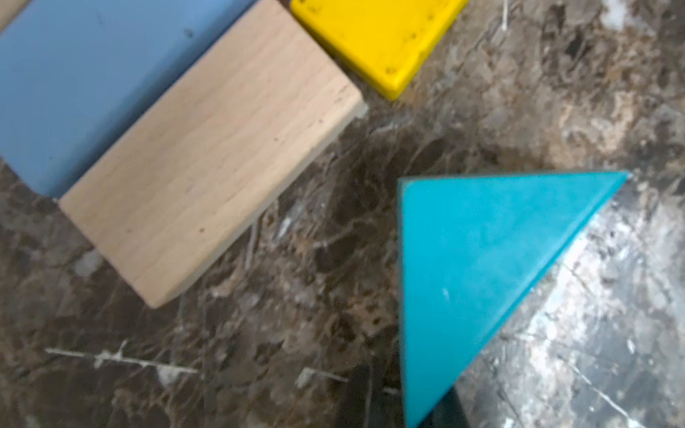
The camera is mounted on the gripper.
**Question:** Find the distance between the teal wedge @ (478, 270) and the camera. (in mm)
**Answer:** 71 mm

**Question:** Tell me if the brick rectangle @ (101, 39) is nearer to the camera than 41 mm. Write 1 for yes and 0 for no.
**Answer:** 0

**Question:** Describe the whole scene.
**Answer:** A teal triangular block lies on the right side of a brown, marble-like surface that has pale scratches and a shiny reflection. A plain wooden block sits beside a blue one at the upper left, and part of a yellow block shows at the top. A dark object is partly visible at the bottom edge, near the lower tip of the triangle.

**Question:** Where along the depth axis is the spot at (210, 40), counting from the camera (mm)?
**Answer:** 89 mm

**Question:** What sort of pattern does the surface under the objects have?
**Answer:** It has a mottled, veined pattern like marble in browns and greys.

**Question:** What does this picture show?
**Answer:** It shows a close view of several toy-like blocks, including a teal triangle, a plain wooden block, a blue block and a yellow block, on a brown mottled surface.

